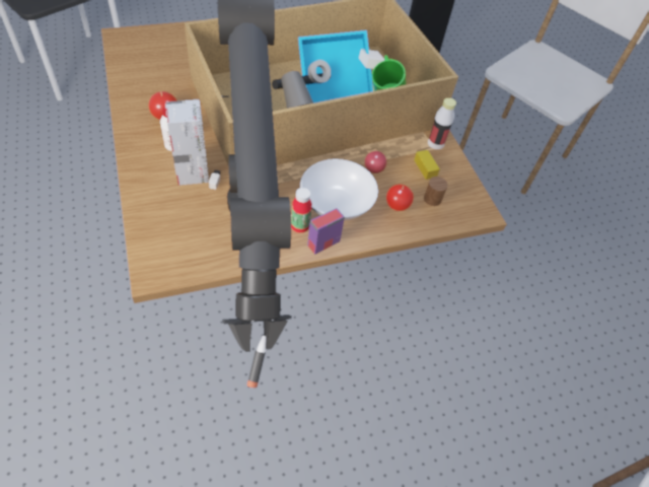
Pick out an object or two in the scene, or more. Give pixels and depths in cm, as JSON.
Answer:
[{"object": "cup", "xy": [295, 90], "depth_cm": 137.1}, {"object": "block", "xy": [426, 164], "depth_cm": 141.7}, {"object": "bottle", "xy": [442, 125], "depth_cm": 143.3}, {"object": "ball", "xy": [375, 161], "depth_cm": 138.1}]

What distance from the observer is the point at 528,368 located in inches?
83.58

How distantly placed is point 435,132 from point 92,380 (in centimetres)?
142.4

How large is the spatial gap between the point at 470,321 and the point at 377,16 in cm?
120.8

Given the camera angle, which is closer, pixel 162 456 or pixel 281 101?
pixel 281 101

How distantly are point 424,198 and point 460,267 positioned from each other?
3.511 ft

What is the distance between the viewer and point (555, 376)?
2.11m

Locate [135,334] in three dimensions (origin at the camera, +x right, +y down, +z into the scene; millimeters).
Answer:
(-698, 335, 2064)

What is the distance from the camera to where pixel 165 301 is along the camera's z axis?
2.15 metres

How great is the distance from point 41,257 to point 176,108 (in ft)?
4.38

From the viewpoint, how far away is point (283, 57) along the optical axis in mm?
1647

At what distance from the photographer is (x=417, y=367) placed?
6.839 ft

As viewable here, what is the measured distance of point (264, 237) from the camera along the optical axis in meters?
0.86

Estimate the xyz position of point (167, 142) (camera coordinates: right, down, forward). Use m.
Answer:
(-0.390, -0.251, 1.391)

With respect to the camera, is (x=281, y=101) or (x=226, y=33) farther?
(x=281, y=101)

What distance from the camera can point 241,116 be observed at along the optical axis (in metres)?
0.89

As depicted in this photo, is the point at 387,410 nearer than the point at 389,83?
No

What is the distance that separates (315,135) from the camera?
138.2cm
